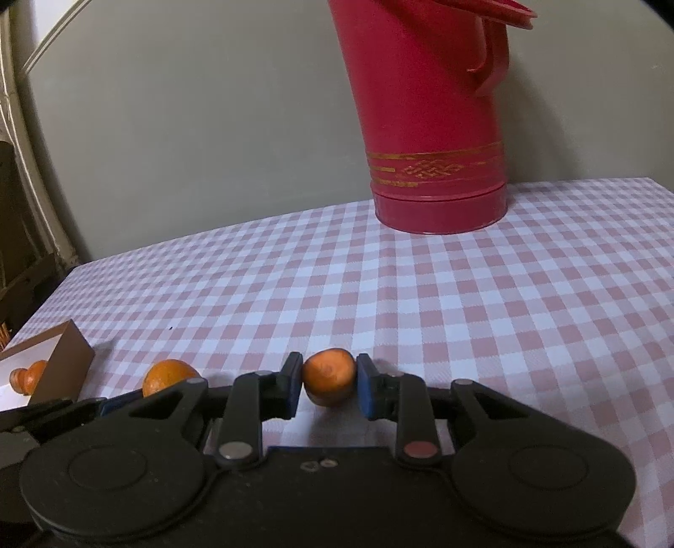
Can you tell me which is farther away, the spot at pixel (382, 189) or the spot at pixel (512, 350)? Use a full sentence. When the spot at pixel (382, 189) and the spot at pixel (512, 350) are compared by camera distance, the farther is the spot at pixel (382, 189).
Where along the depth axis is the spot at pixel (505, 63), counting from the camera? Round it. Answer in a sentence. The distance between the camera and the spot at pixel (505, 63) comes out to 17 centimeters.
please estimate depth for the spot at pixel (443, 210)
Round it. Use a full sentence. The range from the camera to the spot at pixel (443, 210) is 26 centimeters.
